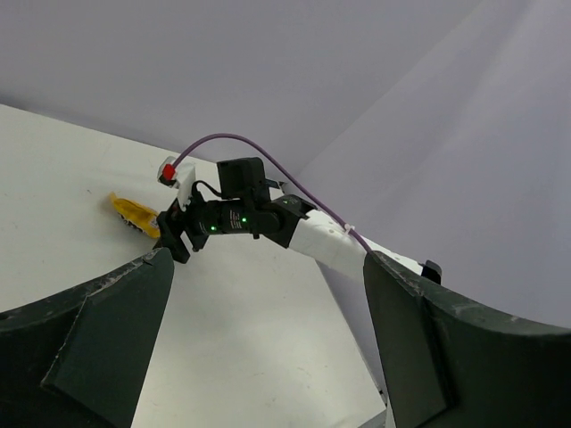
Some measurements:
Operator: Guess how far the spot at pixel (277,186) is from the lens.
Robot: about 110.1 centimetres
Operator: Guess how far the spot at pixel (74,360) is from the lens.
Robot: about 8.1 centimetres
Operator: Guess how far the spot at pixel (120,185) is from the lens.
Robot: about 67.3 centimetres
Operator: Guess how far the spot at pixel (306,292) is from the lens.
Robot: about 87.3 centimetres
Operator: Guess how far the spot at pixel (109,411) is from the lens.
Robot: about 9.7 centimetres
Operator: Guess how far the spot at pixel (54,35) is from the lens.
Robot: about 55.5 centimetres
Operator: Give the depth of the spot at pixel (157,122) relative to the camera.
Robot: about 77.0 centimetres
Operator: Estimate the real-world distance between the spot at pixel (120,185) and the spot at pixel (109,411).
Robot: about 64.2 centimetres
